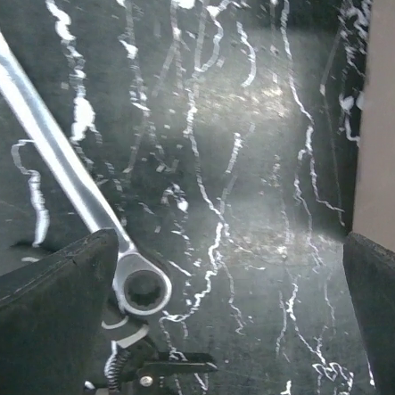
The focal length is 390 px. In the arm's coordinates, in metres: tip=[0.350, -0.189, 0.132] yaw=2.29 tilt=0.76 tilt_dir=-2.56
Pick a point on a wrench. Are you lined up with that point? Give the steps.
Wrench: pixel (52, 150)
Spot straight below the gripper: (209, 199)
Offset right in the picture ~ -0.099 m
Offset up in the picture ~ 0.034 m
Picture right, in the arm's axes = (cos(yaw), sin(yaw)) = (cos(2.29), sin(2.29)) = (-0.659, 0.752)
Picture up, in the arm's axes = (-sin(yaw), cos(yaw)) = (-0.752, -0.659)
Move = offset right * picture right + offset up * picture up = -0.099 * (-0.659, 0.752) + 0.034 * (-0.752, -0.659) = (0.040, -0.097) m
Target = tip + move = (0.350, -0.189) + (0.040, -0.097) = (0.390, -0.286) m
Distance to move = sqrt(0.040**2 + (-0.097)**2) = 0.105 m
Lined up (within 0.02 m)? 0.105 >= 0.02, so no
